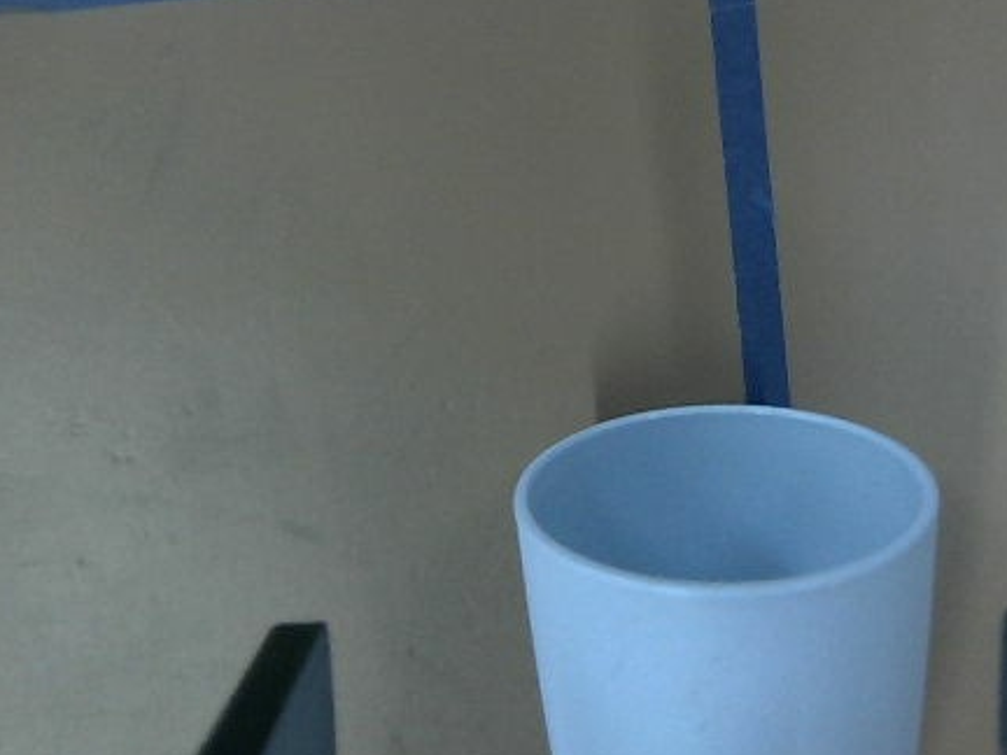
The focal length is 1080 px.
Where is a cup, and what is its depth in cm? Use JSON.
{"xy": [730, 560], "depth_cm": 23.4}
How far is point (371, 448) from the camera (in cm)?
24.1
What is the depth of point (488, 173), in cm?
23.5
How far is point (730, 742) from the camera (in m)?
0.181
